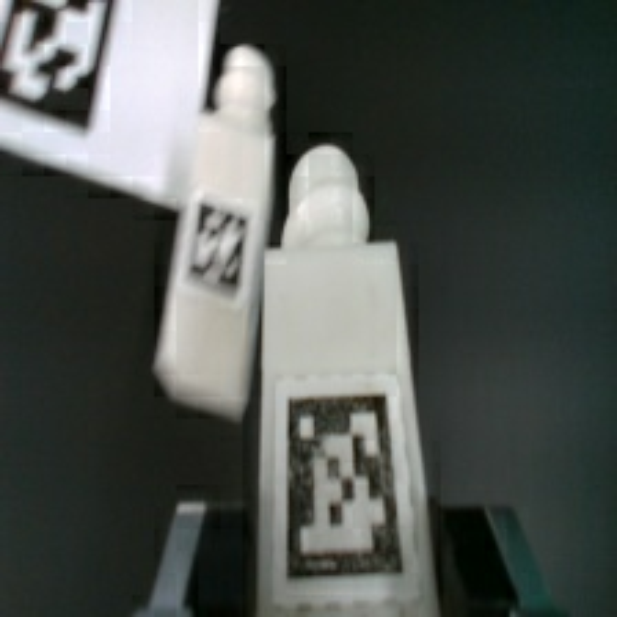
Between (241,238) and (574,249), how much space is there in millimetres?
167

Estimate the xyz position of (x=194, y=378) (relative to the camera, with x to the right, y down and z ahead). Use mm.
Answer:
(-44, 16, 161)

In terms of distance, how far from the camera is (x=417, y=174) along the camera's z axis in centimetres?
21.6

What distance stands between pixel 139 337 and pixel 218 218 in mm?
49

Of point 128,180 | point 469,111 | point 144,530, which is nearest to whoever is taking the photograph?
point 144,530

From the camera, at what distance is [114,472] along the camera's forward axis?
0.177m

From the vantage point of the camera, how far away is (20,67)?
0.202 meters

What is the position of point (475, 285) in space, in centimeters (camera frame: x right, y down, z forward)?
(7.8, -0.5, 21.0)

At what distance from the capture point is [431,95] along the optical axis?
0.224 meters

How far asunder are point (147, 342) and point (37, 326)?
4.5 centimetres

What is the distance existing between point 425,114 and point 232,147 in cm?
10.3

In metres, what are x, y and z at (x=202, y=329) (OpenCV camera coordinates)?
(-0.041, 0.005, 0.163)

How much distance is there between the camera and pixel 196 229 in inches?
6.64

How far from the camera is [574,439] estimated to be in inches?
8.02

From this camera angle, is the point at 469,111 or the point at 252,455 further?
the point at 469,111

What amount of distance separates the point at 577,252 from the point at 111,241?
0.733 ft

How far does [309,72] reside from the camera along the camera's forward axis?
0.716 ft

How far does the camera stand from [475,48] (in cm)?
23.2

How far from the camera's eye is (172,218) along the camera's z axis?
7.78 inches

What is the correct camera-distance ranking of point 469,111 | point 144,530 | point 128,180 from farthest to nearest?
point 469,111, point 128,180, point 144,530

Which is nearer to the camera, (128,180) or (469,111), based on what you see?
(128,180)

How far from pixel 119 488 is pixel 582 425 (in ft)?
0.679

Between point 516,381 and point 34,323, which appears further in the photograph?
point 516,381
